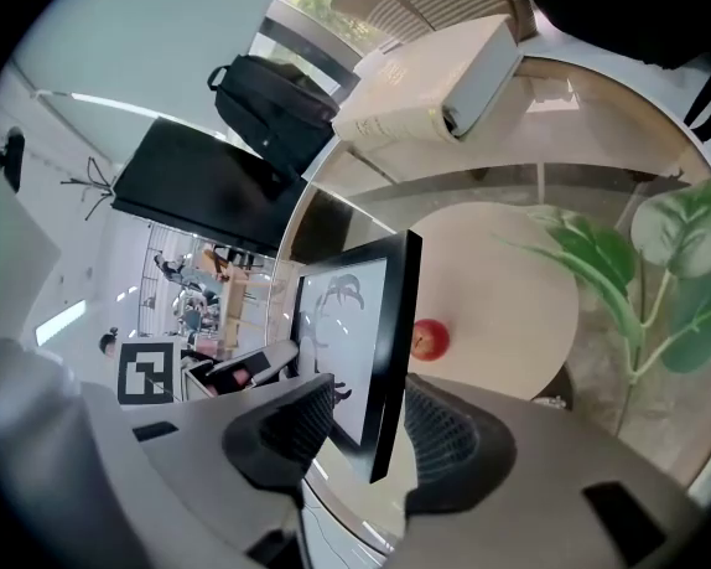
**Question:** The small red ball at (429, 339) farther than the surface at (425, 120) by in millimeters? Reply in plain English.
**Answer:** Roughly 206 millimetres.

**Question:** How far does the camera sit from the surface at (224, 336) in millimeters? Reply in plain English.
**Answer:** The surface at (224, 336) sits about 1464 millimetres away.

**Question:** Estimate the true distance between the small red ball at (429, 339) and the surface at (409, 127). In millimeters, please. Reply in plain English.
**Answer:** It's about 320 millimetres.

